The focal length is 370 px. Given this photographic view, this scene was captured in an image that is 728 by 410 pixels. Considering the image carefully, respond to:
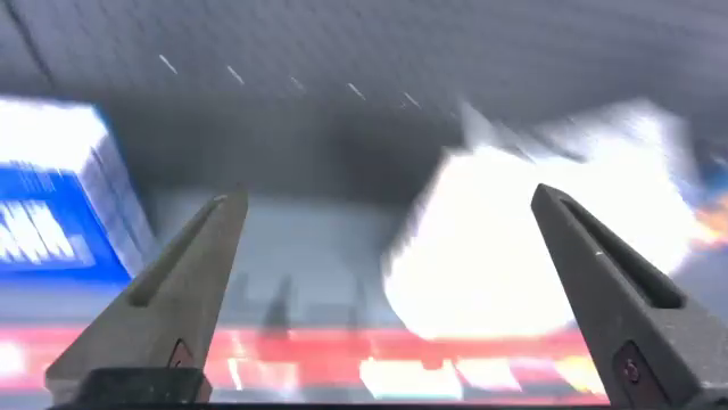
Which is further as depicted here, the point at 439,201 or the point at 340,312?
the point at 340,312

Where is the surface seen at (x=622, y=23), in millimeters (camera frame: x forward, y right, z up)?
(428, 295, 215)

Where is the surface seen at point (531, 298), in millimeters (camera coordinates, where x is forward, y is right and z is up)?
(293, 130, -69)

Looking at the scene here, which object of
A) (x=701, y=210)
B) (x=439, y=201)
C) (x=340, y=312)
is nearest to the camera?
(x=439, y=201)

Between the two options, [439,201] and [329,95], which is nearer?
[439,201]

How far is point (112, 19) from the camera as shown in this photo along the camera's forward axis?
381mm

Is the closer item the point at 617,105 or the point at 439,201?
the point at 439,201

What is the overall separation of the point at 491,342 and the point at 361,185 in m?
0.211

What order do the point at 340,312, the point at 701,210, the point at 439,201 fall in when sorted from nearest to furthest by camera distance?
the point at 439,201 < the point at 340,312 < the point at 701,210

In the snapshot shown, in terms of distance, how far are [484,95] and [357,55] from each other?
0.170m

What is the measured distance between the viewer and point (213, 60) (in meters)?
0.422

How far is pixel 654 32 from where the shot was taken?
441 millimetres

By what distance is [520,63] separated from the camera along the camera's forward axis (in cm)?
45.3

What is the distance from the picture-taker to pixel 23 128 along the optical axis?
20.8 centimetres

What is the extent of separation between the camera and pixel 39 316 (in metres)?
0.277

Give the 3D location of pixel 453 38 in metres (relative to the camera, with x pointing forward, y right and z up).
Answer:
(0.426, 0.100, 0.197)

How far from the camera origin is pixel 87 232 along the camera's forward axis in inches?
9.59

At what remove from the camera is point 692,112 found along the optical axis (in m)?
0.540

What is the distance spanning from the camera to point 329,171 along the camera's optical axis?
428 millimetres

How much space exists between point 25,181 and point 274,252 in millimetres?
188

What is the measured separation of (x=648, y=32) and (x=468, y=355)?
1.409ft

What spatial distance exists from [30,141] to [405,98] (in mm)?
372

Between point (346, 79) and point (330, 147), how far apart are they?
84 millimetres
